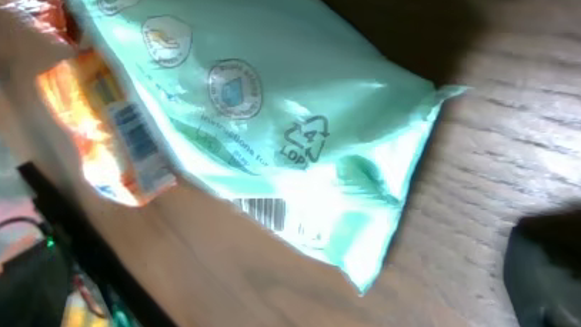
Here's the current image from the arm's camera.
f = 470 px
<question>Does the extended centerline of the gripper come within 4.9 cm of the packet at (291,116)? (Y/N)</question>
<answer>Y</answer>
